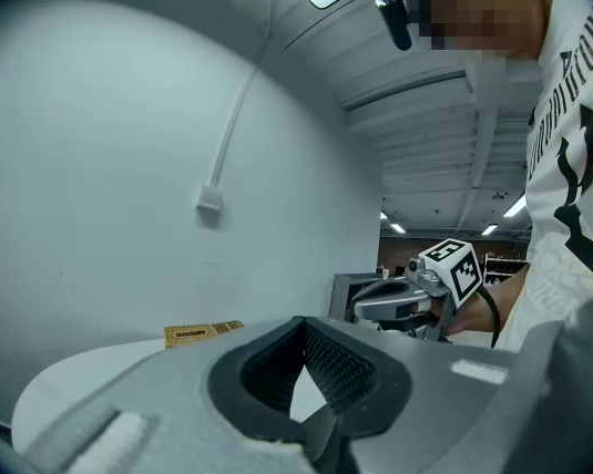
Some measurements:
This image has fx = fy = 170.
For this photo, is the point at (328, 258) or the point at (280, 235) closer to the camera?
the point at (280, 235)
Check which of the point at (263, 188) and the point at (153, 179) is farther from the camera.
the point at (263, 188)
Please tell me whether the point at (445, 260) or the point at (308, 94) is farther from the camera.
the point at (308, 94)
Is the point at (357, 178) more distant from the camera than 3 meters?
no
